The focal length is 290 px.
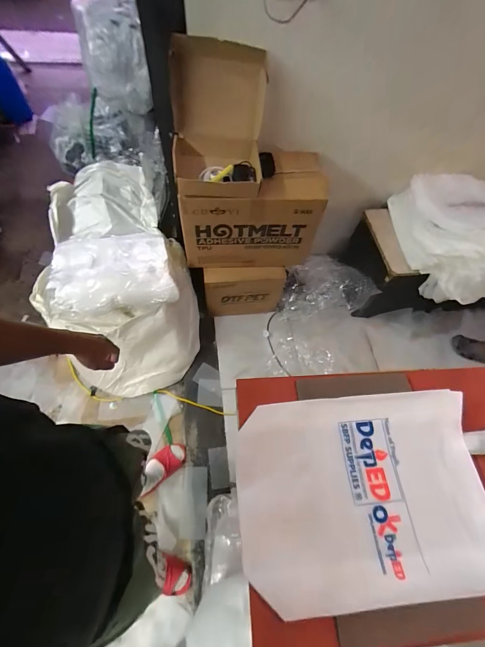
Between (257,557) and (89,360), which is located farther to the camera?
(89,360)

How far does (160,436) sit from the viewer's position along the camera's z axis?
53.46 inches

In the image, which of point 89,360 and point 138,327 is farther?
point 138,327

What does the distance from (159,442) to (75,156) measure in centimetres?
146.3

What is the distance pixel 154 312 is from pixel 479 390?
3.394 feet

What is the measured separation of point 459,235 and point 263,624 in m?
1.39

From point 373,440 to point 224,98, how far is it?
1056mm

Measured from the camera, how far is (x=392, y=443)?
1.734 ft

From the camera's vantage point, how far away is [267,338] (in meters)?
1.53

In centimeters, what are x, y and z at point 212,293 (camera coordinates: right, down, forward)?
(-14.2, -14.5, 139.7)

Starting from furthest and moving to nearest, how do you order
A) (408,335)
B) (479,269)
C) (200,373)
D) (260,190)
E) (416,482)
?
(408,335) → (200,373) → (479,269) → (260,190) → (416,482)

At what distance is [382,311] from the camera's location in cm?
153.0

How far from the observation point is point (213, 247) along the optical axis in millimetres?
1218

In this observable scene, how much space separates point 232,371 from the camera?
1.47m

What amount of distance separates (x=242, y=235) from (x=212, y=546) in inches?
39.76

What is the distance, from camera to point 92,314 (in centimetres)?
113.2

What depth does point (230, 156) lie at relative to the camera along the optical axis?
1.06 meters

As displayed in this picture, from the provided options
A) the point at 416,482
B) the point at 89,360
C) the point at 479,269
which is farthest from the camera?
the point at 479,269

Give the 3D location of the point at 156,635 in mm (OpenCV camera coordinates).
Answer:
(-318, 1146, 1079)

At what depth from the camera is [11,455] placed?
1.939ft

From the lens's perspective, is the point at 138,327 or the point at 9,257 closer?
the point at 138,327

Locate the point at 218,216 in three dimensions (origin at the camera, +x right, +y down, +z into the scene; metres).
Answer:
(-0.085, -0.386, 1.063)

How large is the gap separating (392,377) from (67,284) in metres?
1.10
